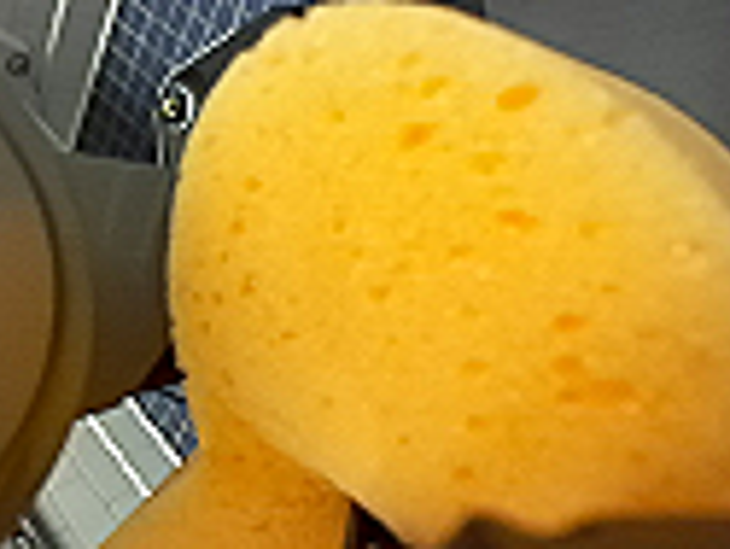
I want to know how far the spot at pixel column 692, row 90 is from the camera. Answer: roughly 0.368 m
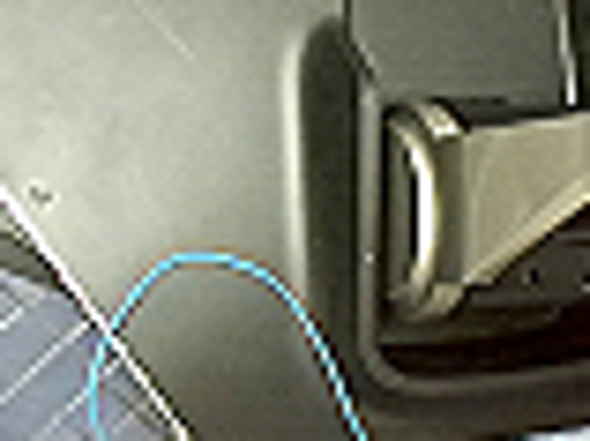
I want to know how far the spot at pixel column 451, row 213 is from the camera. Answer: roughly 0.325 m
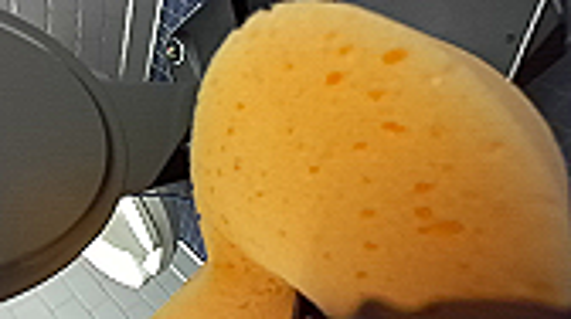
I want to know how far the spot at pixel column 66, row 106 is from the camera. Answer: roughly 0.144 m
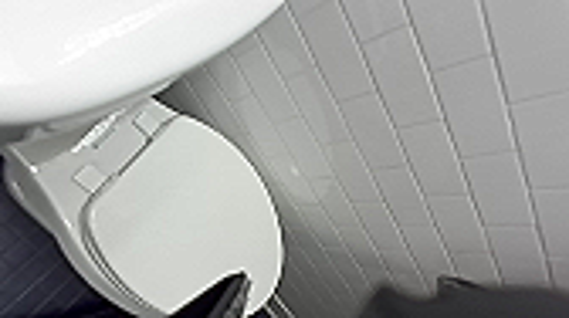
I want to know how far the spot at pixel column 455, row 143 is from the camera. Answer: roughly 0.468 m
